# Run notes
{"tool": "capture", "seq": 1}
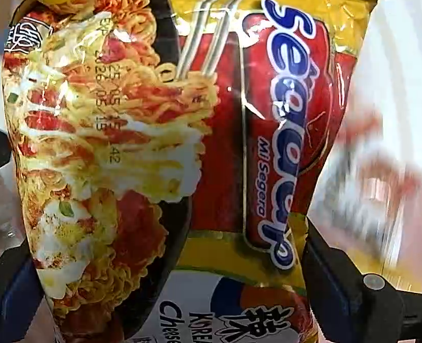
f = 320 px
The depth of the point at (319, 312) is 0.084 m.
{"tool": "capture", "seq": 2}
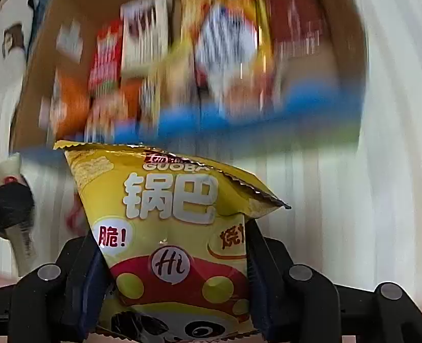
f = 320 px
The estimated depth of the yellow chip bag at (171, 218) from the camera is 0.089 m.
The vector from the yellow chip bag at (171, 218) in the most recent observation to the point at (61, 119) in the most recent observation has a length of 0.296 m.
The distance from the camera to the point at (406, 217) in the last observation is 0.225 m.
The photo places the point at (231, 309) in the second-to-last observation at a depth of 0.084 m.
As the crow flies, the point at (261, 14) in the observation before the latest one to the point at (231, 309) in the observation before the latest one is 0.079 m.
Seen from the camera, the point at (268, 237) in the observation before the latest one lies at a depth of 0.080 m.
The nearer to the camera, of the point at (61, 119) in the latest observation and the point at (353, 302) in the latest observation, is the point at (353, 302) in the latest observation.
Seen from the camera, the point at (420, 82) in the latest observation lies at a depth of 0.239 m.
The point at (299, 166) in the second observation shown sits 0.274 m from the camera.
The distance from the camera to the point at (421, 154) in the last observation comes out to 0.230 m.
